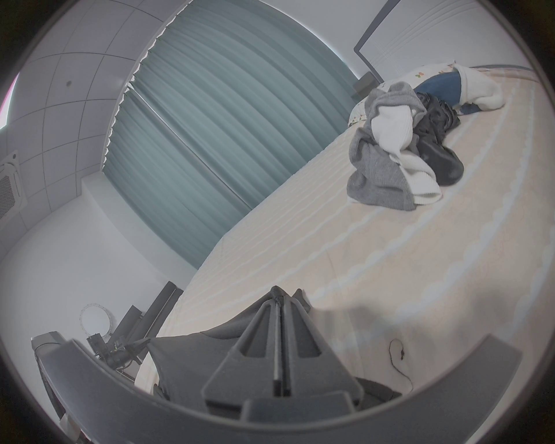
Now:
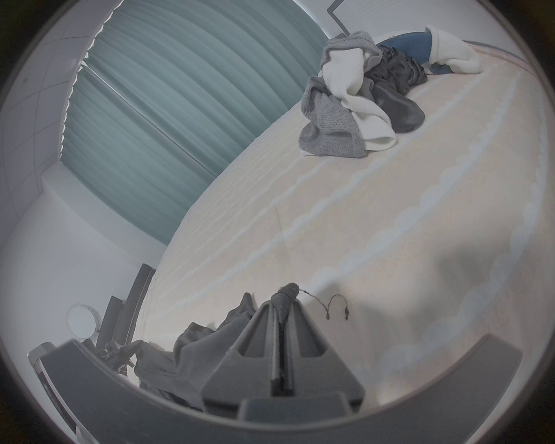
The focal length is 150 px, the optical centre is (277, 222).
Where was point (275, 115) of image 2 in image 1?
[310, 154]
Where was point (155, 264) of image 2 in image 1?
[182, 285]
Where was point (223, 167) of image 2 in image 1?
[260, 201]
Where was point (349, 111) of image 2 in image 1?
[398, 165]
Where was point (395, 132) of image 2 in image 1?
[440, 185]
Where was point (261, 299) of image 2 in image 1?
hidden
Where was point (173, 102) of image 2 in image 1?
[216, 137]
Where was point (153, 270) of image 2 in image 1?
[180, 290]
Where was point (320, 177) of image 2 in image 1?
[371, 227]
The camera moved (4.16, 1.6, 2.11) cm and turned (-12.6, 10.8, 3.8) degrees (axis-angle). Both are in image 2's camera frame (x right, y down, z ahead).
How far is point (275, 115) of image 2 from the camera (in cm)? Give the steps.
Same point in image 1: (310, 154)
Lens distortion: too large to triangulate
Depth ≈ 118.2 cm
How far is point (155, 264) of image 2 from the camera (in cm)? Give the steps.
Same point in image 1: (182, 285)
Lens distortion: too large to triangulate
Depth ≈ 190.9 cm
